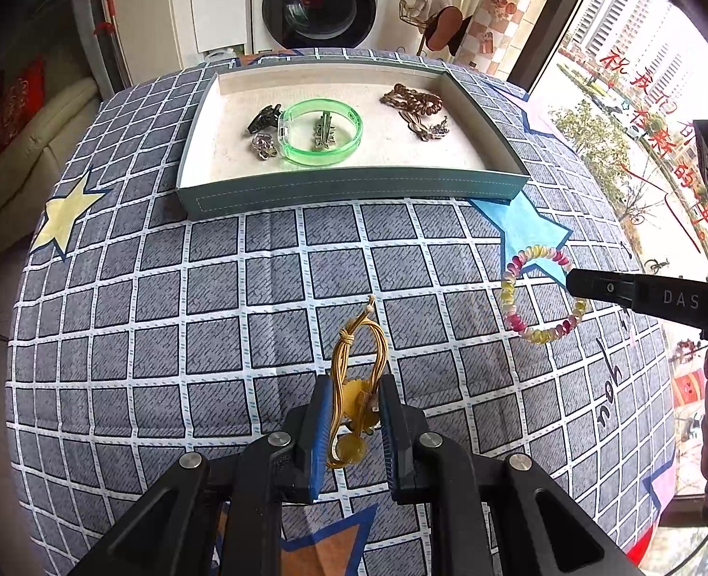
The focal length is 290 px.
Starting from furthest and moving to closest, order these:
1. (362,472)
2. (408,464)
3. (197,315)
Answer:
(197,315)
(362,472)
(408,464)

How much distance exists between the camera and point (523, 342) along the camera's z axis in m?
0.185

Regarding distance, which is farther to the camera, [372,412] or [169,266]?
[169,266]

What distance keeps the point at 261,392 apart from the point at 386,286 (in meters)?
0.102

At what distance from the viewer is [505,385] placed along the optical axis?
17.1cm

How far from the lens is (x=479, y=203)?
0.237m

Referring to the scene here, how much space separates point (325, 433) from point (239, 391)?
0.294ft

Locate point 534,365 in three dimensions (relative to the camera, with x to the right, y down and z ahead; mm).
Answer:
(134, 55, 180)

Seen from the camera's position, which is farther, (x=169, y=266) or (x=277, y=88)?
(x=277, y=88)

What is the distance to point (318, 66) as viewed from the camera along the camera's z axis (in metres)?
0.272

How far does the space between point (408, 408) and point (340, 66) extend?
1.183ft

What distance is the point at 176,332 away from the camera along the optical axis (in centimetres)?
16.0

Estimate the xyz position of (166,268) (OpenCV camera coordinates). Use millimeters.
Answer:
(-132, -16, 176)

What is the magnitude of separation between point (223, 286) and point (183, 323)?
36 millimetres

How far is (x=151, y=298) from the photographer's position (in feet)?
0.545

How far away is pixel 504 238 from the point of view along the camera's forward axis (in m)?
0.223

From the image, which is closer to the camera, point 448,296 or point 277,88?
point 448,296

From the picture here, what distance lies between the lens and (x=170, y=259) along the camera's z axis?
0.590 ft

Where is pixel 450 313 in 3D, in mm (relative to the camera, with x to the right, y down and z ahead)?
(65, 16, 189)

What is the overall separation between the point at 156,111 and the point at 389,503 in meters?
0.459

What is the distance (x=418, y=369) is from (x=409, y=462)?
10.6 centimetres

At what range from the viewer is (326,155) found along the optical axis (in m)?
0.212

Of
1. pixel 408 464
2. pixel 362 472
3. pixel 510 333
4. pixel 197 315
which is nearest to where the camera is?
pixel 408 464
